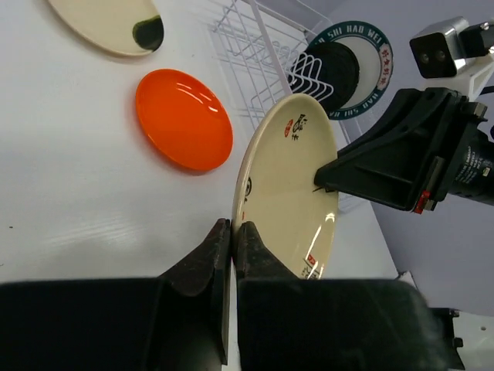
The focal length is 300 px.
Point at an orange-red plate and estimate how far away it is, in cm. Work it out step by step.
Position in the image: (184, 120)
Opposite edges: (143, 79), (224, 160)
Span in pixels = √((224 − 143)² + (160 − 79)²) = 115 px
Real span ≈ 14.7 cm
Depth = focal length × real span ÷ span in pixels = 300 × 14.7 ÷ 115 = 38.3 cm
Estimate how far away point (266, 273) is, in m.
0.081
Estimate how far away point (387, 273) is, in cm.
69.7
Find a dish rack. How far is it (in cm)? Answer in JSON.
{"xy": [248, 42], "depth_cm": 61.0}
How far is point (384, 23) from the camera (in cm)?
75.9
